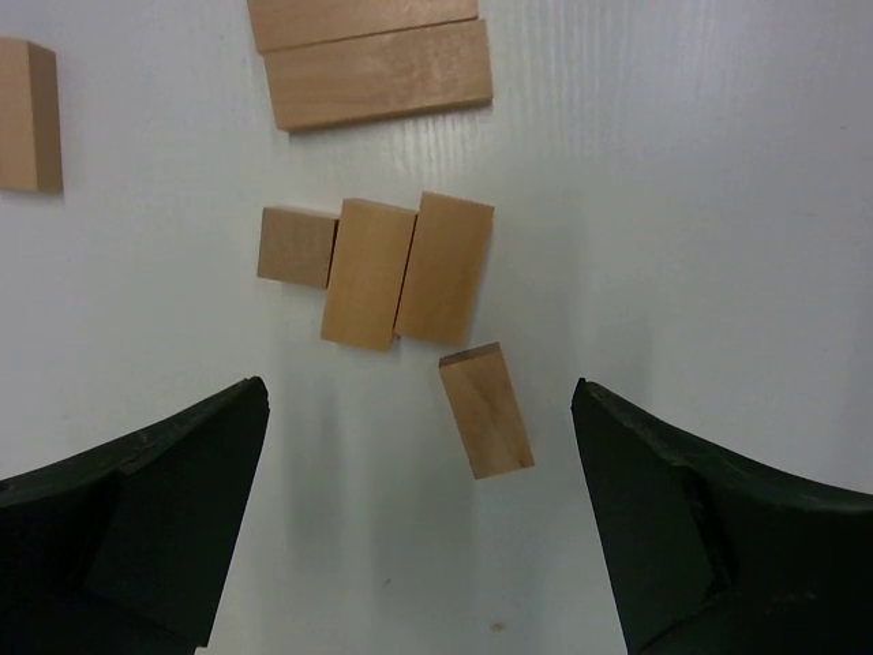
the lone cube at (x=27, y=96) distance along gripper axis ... 0.10 m
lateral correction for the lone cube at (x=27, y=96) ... left
